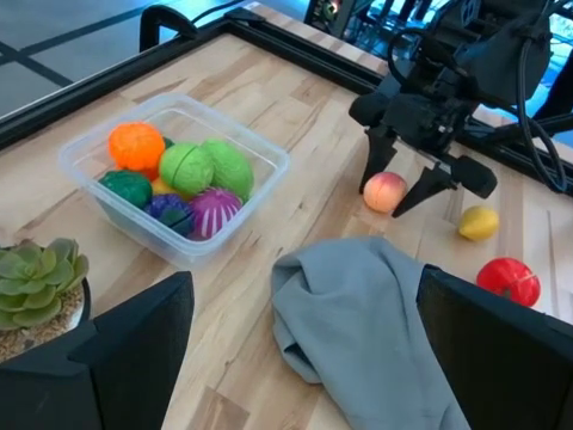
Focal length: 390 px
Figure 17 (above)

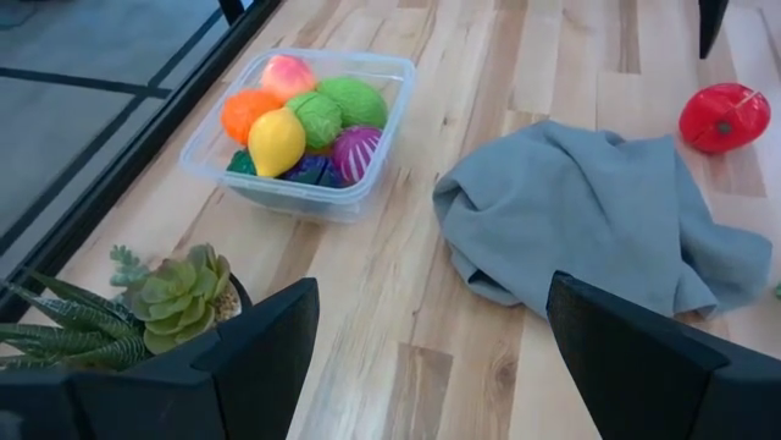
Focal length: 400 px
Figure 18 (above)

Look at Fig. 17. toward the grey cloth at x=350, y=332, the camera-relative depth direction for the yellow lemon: closer
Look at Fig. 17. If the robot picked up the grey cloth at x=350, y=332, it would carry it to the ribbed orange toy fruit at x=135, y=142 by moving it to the left in the frame.
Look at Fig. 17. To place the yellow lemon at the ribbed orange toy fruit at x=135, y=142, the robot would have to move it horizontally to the left in the image.
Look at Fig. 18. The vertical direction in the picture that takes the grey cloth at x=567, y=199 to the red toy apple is up.
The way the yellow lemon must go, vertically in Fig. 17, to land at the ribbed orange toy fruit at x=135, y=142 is up.
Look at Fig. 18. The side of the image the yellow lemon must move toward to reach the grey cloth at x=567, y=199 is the right.
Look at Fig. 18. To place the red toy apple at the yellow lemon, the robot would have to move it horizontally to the left in the image.
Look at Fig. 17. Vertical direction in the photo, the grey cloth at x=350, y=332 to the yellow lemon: up.
